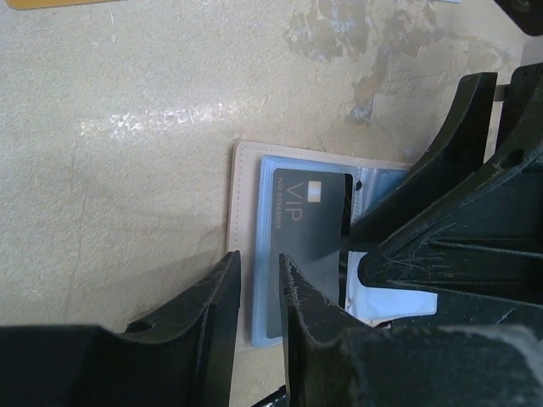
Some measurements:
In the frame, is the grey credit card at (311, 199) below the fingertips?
No.

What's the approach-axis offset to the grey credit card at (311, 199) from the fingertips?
Approximately 0.039 meters.

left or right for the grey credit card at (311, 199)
Right.

